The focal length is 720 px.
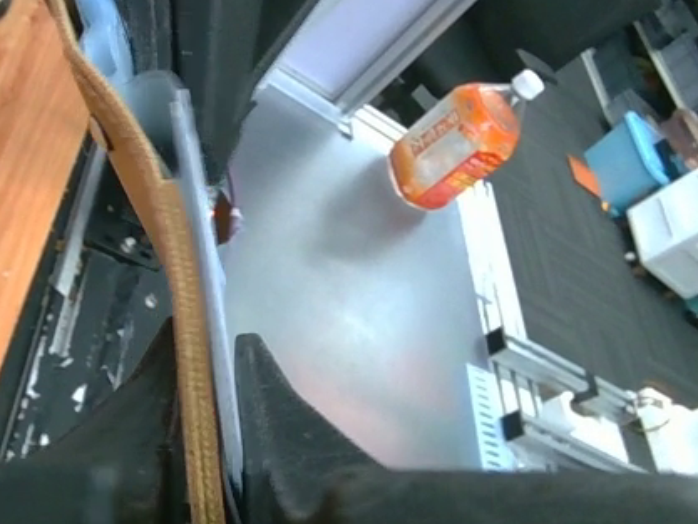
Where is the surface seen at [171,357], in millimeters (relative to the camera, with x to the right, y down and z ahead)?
(-29, 15, 114)

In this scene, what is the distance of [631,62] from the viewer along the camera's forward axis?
200.14 inches

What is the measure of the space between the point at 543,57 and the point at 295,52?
1773 mm

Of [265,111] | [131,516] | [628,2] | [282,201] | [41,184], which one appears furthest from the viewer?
[628,2]

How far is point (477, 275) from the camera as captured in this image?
3.164ft

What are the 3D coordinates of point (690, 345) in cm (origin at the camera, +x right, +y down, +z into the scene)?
(162.1, 40.1, 381.9)

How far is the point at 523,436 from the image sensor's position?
80.7 centimetres

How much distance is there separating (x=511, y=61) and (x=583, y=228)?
144.6cm

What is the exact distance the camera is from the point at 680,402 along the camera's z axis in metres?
3.383

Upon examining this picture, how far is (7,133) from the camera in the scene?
0.558m

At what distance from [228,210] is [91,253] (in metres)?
0.168

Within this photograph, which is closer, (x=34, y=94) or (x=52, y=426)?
(x=52, y=426)

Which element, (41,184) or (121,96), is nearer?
(121,96)

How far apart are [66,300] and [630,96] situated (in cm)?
479.0

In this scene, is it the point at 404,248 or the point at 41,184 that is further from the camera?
the point at 404,248

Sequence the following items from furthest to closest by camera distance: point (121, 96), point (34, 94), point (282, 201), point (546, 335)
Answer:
point (546, 335), point (282, 201), point (34, 94), point (121, 96)

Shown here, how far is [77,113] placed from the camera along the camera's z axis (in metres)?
0.626

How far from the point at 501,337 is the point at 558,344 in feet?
6.956

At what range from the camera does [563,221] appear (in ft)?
11.842

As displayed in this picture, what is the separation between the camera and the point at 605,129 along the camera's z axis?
485.4cm

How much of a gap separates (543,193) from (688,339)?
103.7cm

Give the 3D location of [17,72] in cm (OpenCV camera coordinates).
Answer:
(-29.5, -16.9, 60.1)

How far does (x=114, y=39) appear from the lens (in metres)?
0.110
